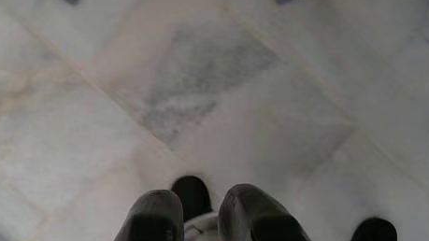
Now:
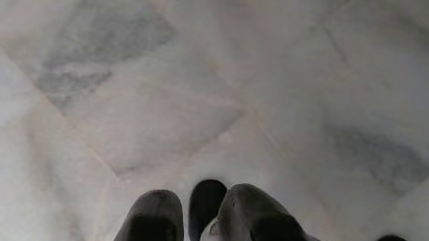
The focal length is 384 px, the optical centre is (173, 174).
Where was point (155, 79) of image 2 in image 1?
[261, 105]
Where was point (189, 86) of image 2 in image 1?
[295, 108]
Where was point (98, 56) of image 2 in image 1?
[200, 88]
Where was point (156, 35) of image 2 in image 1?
[256, 60]
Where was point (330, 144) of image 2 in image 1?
out of view
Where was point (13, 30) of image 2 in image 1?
[111, 71]
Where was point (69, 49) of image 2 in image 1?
[170, 83]
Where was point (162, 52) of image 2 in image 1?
[264, 77]
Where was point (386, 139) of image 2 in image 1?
out of view
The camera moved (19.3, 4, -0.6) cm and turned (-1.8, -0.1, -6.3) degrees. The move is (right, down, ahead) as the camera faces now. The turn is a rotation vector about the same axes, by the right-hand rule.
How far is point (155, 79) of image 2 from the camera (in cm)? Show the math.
Match in image 1: (261, 105)
Lens distortion: small
With the camera's turn undone = (261, 105) rotated by (1.8, 0.1, 6.3) degrees = (270, 103)
Disparity in x = 270 - 155 = 115 px
Pixels from centre = 270 - 173 = 97 px
Depth = (focal length · move right - pixels from centre · move ahead) / disparity = (384 · 19.3 - 97 · (-0.6)) / 115 = (7411.2 - (-58.2)) / 115 = 7469.4 / 115 = 65.0 cm
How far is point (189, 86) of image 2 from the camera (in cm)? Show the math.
Match in image 1: (295, 108)
Lens distortion: small
With the camera's turn undone = (295, 108) rotated by (1.8, 0.1, 6.3) degrees = (304, 109)
Disparity in x = 304 - 189 = 115 px
Pixels from centre = 304 - 173 = 131 px
Depth = (focal length · move right - pixels from centre · move ahead) / disparity = (384 · 19.3 - 131 · (-0.6)) / 115 = (7411.2 - (-78.6)) / 115 = 7489.8 / 115 = 65.1 cm
